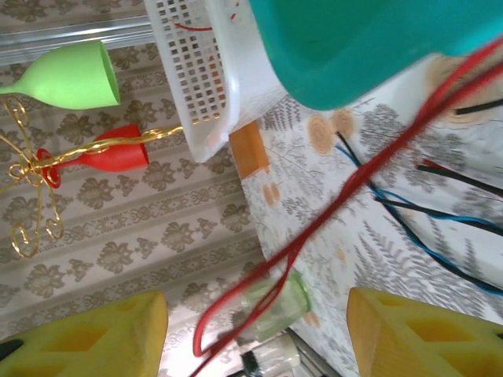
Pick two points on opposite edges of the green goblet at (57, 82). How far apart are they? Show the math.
Actual size ≈ 6.9 cm
Opposite edges: (53, 49), (61, 107)
Apparent size = √((61 − 53)² + (107 − 49)²) = 59 px
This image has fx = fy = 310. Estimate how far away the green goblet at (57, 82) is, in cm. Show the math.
Depth = focal length × actual size ÷ apparent size = 310 × 6.9 ÷ 59 = 36.3 cm
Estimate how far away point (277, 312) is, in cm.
43.5
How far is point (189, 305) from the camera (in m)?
0.672
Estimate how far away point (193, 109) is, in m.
0.378
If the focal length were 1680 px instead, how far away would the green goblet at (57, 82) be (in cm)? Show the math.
Depth = focal length × actual size ÷ apparent size = 1680 × 6.9 ÷ 59 = 196.5 cm
